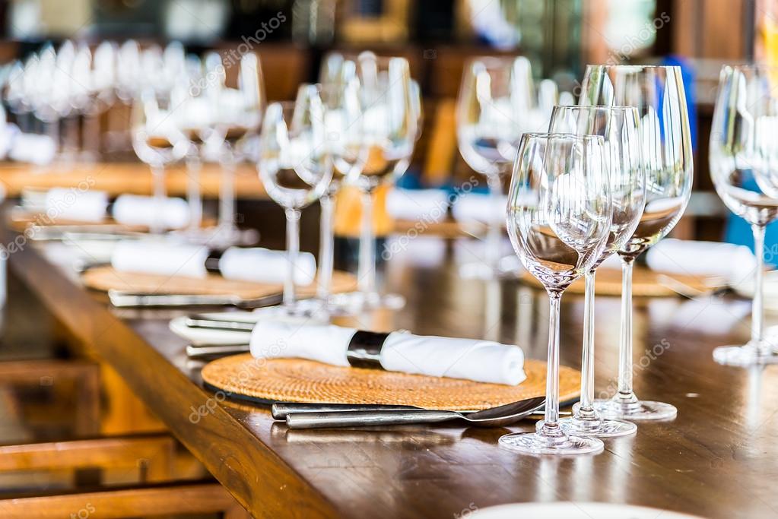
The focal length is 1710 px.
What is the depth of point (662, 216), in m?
1.351
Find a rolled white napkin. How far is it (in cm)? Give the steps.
Pixel: (395, 352)
Edge pixels: (252, 337), (522, 365)
Span in the image = sqrt((522 - 252)**2 + (365 - 337)**2) = 271 px
Actual span ~ 22.2 cm
Distance = focal length * actual span / span in the image = 1710 * 22.2 / 271 = 140.1 cm
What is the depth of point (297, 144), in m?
1.724
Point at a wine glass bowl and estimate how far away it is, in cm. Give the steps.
Pixel: (660, 193)
Edge pixels: (638, 416), (650, 68)
Span in the image = sqrt((650 - 638)**2 + (416 - 68)**2) = 348 px
Actual span ~ 27.5 cm
Distance = focal length * actual span / span in the image = 1710 * 27.5 / 348 = 135.1 cm
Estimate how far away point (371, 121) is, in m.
1.841
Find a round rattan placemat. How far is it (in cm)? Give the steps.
Pixel: (370, 384)
Edge pixels: (202, 378), (579, 393)
Span in the image = sqrt((579 - 202)**2 + (393 - 378)**2) = 377 px
Actual span ~ 30.0 cm
Distance = focal length * actual span / span in the image = 1710 * 30.0 / 377 = 136.1 cm
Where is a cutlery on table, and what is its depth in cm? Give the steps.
Pixel: (417, 417)
Edge pixels: (286, 422), (541, 408)
Span in the image = sqrt((541 - 286)**2 + (422 - 408)**2) = 255 px
Actual span ~ 18.9 cm
Distance = focal length * actual span / span in the image = 1710 * 18.9 / 255 = 126.7 cm
